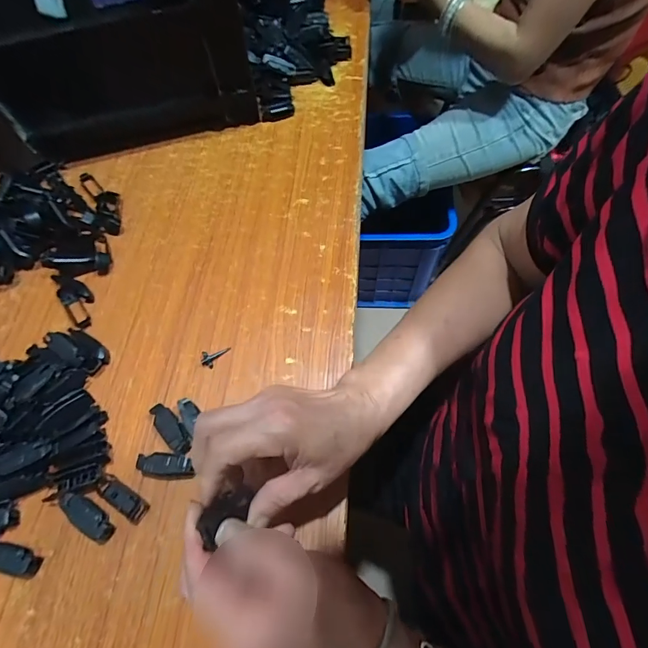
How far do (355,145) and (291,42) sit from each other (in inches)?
7.76

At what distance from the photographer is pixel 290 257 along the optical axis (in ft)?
1.453

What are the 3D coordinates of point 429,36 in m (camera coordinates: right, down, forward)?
(0.228, -0.618, 0.823)

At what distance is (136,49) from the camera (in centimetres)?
43.0

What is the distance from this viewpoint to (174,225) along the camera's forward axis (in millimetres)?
473

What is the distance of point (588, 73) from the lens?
619mm

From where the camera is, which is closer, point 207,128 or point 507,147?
point 207,128

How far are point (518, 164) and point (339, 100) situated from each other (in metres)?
0.382

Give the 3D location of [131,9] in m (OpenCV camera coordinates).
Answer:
(-0.197, -0.323, 0.392)

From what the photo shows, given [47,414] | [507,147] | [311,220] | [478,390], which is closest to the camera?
[478,390]

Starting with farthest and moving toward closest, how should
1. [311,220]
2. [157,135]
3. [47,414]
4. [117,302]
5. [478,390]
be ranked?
[157,135]
[311,220]
[117,302]
[47,414]
[478,390]

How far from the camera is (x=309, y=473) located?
26.4 cm

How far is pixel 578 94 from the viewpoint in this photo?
64.3 centimetres

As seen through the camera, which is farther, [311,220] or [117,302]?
[311,220]

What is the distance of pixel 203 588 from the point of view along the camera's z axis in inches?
8.99

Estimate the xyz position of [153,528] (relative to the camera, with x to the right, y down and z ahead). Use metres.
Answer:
(-0.144, 0.172, 0.322)

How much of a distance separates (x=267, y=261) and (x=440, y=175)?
1.469ft

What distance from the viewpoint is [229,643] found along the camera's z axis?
8.66 inches

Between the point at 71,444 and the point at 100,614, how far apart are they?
136 millimetres

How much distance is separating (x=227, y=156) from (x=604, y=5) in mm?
568

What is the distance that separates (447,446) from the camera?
36.7 cm

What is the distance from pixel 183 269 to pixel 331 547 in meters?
0.324

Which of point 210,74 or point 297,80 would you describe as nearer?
point 210,74
